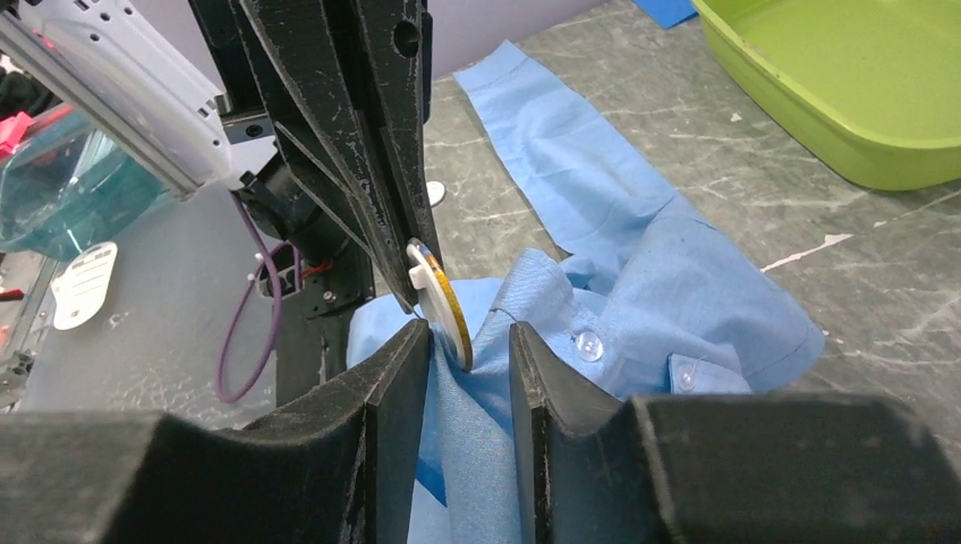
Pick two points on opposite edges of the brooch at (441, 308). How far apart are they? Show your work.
True size ~ 4.3 cm
Endpoints: (410, 240), (469, 369)
Size in pixels = sqrt((469 - 410)**2 + (369 - 240)**2) = 142 px
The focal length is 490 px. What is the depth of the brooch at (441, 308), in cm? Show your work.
Depth = focal length * true size / size in pixels = 490 * 4.3 / 142 = 14.8 cm
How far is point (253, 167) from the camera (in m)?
0.466
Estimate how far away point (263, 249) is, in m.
0.508
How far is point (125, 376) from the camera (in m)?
0.587
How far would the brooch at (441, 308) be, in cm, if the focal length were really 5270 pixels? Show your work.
Depth = focal length * true size / size in pixels = 5270 * 4.3 / 142 = 159.6 cm
